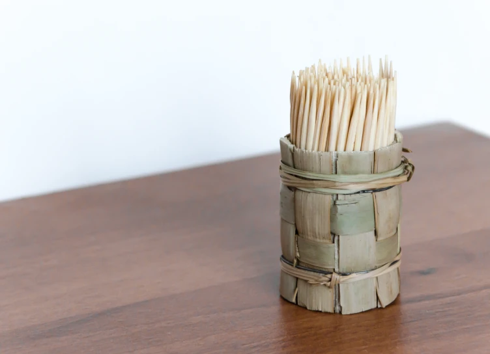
Question: what is distance of the bundle of toothpicks seen at (341, 189) to the camera
Answer in centimetres.
Answer: 29.7

Question: Out of pixel (81, 229) and the toothpick seen at (305, 116), which is closer in?
Answer: toothpick seen at (305, 116)

Question: Of pixel (380, 217) and pixel (408, 216), which sits deeper in the scene?
Answer: pixel (408, 216)

Question: How far off is pixel (113, 292) from whoever took this picture? Answer in centimetres.
Answer: 33.3

Question: Find the distance between the bundle of toothpicks seen at (341, 189) and the toothpick seen at (305, 116). Answer in centimetres.
Answer: 2.6

Question: how far away is pixel (408, 216) from pixel (113, 292)
Answer in centimetres.
Answer: 12.8

